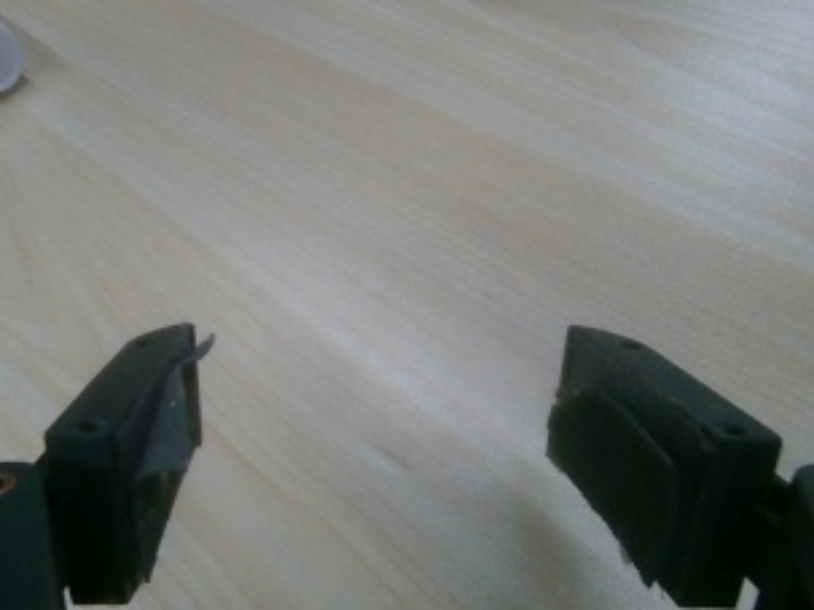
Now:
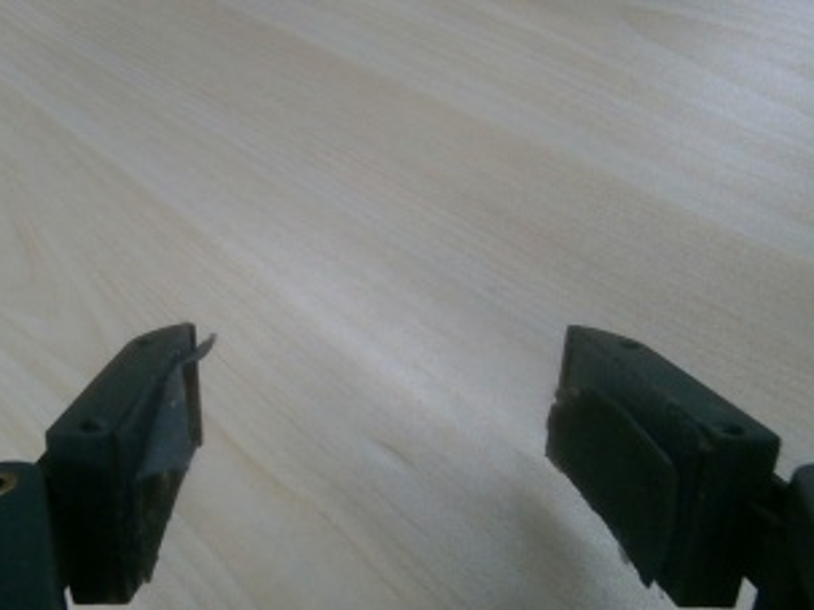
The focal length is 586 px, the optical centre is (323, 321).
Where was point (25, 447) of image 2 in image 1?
[23, 454]
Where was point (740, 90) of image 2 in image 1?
[729, 97]
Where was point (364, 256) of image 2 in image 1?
[360, 263]
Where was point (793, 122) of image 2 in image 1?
[782, 129]
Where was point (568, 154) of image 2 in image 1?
[561, 161]
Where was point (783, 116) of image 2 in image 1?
[771, 123]
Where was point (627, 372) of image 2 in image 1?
on the gripper
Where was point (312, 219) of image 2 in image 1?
[309, 226]
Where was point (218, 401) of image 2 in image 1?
[217, 407]
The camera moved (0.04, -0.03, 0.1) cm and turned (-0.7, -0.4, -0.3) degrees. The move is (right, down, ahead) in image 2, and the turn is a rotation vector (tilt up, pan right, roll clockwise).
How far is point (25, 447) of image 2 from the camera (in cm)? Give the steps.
In image 1: (23, 454)
Lens distortion: small
Without the rotation = (23, 454) rotated by (0.7, 0.4, 0.3) degrees = (28, 444)
Shift in x = 28 - 25 = 3 px, too small to triangulate
Depth by eye ≈ 15.1 cm
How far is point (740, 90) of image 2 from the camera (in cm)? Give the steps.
In image 1: (729, 97)
Lens distortion: small
Without the rotation = (729, 97) rotated by (0.7, 0.4, 0.3) degrees = (738, 90)
Shift in x = 738 - 740 = -2 px, too small to triangulate
Depth by eye ≈ 16.1 cm
